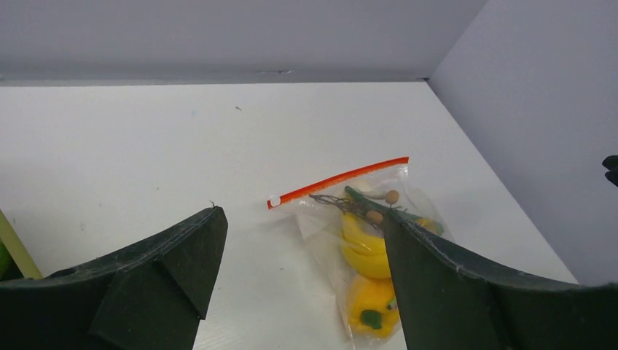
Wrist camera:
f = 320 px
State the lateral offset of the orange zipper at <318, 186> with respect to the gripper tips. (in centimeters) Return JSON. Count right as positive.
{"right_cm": 1.0}

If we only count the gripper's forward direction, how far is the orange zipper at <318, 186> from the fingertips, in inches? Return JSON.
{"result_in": 8.1}

